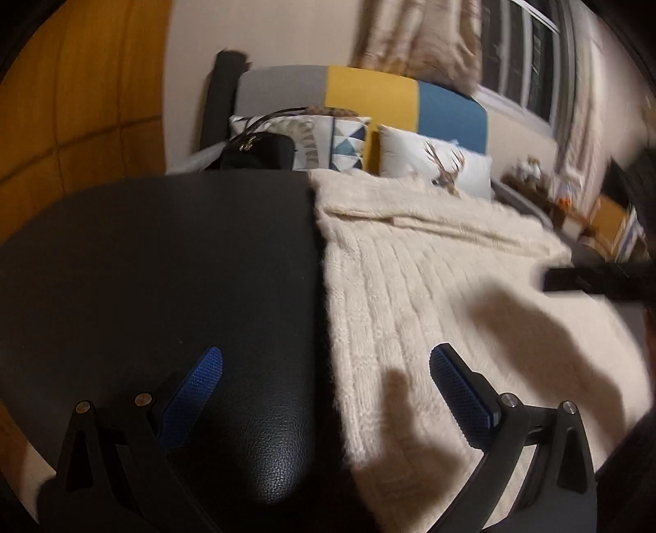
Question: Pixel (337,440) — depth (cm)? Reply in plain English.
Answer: About 10.0 centimeters.

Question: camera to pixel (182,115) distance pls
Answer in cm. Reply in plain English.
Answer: Its depth is about 96.3 centimeters.

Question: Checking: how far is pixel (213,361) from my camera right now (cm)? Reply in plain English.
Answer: Pixel (213,361) sits about 9.5 centimeters away.

